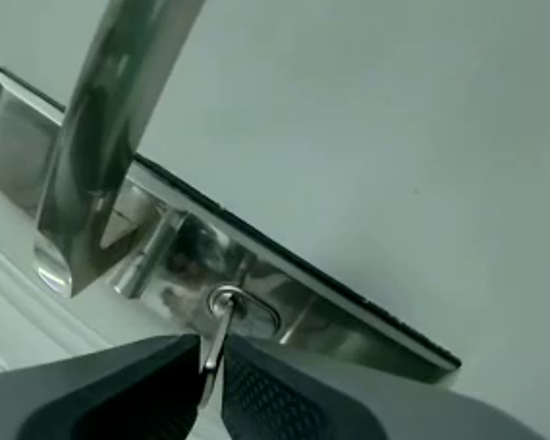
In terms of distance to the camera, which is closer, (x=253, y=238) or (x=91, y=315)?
(x=253, y=238)

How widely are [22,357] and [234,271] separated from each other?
197mm

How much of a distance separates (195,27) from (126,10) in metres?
0.067

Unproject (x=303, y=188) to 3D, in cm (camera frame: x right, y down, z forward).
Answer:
(1.3, -1.4, 13.1)

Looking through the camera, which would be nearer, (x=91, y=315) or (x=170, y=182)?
(x=170, y=182)

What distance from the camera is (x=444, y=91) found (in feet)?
0.375

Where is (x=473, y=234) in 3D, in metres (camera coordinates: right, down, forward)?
(0.097, 0.008, 0.135)

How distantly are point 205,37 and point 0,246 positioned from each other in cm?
19.9

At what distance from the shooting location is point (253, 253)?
0.136 m

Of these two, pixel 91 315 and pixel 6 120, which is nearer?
pixel 6 120

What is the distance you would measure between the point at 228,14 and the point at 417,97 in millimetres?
88

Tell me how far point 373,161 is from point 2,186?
207 mm

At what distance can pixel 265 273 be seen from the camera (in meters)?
0.140

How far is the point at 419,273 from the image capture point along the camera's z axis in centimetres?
14.2

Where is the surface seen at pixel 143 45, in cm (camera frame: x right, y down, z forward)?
(-3.0, -4.2, 5.8)

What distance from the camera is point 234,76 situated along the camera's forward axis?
0.115 m

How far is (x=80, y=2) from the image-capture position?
102 millimetres

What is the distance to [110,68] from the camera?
56mm

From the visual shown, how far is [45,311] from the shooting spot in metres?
0.163

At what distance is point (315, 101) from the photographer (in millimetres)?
118

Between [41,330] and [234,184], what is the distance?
0.182 meters
